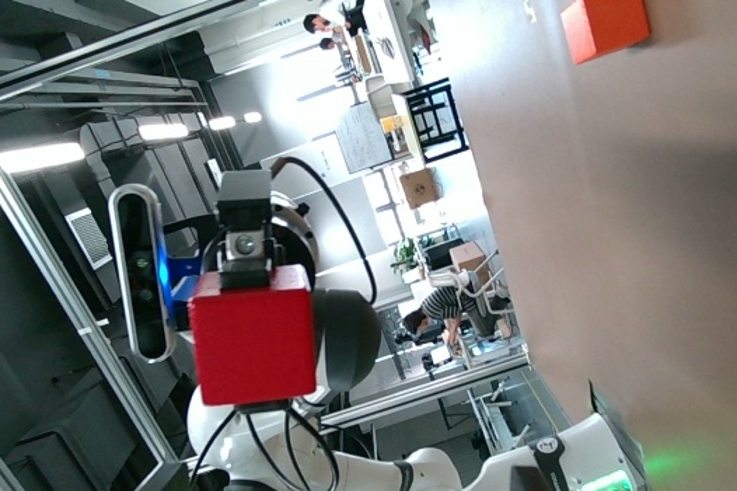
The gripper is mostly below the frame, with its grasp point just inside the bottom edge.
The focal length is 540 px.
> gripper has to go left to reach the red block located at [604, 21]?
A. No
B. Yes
A
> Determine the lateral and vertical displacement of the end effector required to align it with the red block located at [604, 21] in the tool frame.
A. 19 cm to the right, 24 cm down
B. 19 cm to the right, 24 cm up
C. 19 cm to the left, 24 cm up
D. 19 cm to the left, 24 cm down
B
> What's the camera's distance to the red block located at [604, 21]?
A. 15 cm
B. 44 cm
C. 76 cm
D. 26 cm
B
